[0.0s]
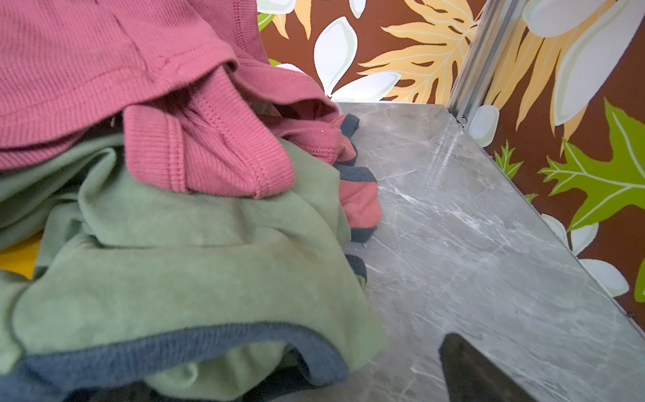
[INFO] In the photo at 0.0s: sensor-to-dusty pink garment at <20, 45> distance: 0.099 m
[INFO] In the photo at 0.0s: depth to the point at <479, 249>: 0.268 m
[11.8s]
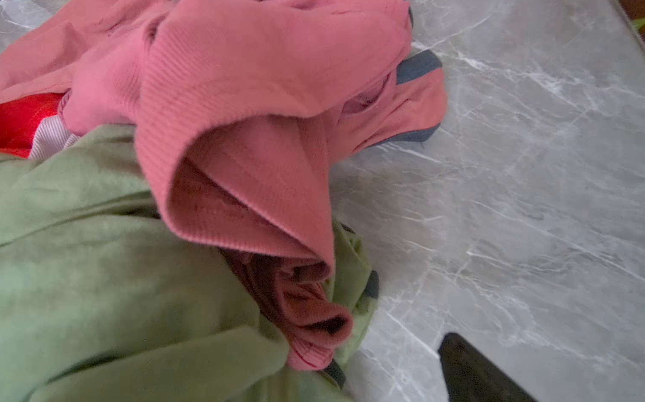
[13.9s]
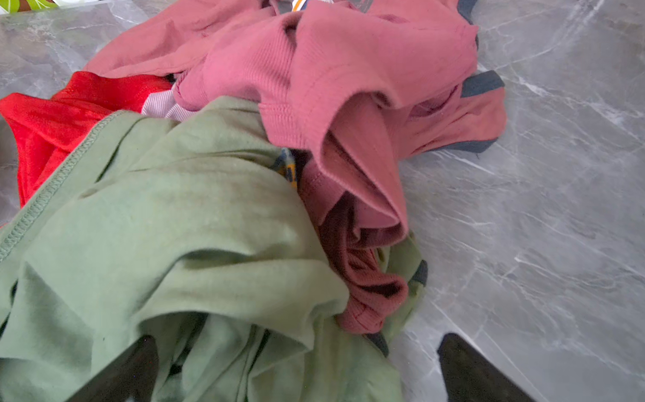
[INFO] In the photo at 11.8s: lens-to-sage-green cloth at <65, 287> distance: 0.075 m
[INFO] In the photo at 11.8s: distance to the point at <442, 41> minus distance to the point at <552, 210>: 0.049 m
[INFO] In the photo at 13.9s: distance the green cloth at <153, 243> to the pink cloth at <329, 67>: 0.090 m
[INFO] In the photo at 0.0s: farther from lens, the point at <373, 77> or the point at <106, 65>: the point at <373, 77>
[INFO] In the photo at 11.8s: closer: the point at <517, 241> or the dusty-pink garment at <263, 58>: the dusty-pink garment at <263, 58>
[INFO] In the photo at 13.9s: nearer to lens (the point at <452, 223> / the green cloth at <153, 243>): the green cloth at <153, 243>
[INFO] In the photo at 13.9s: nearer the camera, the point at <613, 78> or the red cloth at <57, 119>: the red cloth at <57, 119>
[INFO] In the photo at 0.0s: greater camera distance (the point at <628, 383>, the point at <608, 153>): the point at <608, 153>
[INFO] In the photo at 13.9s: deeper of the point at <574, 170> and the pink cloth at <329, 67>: the point at <574, 170>
